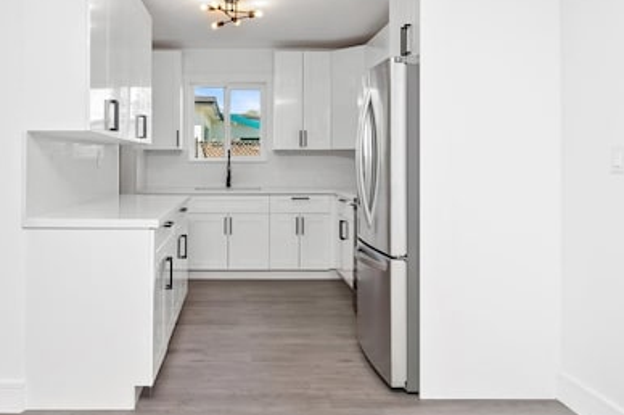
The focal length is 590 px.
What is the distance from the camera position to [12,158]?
257cm

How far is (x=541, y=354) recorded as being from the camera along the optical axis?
10.0 ft

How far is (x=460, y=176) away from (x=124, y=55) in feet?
6.63

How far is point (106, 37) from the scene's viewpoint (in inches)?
115

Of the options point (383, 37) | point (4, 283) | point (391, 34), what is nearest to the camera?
point (4, 283)

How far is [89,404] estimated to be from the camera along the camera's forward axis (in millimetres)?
2685

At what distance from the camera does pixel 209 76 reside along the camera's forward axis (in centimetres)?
625

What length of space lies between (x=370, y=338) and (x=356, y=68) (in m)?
3.39

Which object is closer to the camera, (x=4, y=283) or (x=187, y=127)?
(x=4, y=283)

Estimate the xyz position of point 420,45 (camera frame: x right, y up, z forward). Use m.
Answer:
(0.53, 0.80, 2.93)

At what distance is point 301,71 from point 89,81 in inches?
145

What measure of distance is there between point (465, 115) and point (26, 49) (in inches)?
82.8

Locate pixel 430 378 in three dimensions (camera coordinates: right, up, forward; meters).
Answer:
(0.56, -0.82, 3.00)

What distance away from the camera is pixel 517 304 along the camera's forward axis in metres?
3.03

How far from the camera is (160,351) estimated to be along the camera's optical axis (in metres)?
3.04

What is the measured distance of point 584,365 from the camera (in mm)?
2877

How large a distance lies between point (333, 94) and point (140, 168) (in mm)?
2141

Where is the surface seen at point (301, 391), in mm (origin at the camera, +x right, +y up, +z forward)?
(-62, -905, 3014)

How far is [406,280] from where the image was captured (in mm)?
3070

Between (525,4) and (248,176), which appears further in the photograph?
(248,176)

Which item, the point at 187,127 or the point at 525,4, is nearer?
the point at 525,4

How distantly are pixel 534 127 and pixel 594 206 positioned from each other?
468mm

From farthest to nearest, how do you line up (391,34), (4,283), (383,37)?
(383,37) > (391,34) > (4,283)
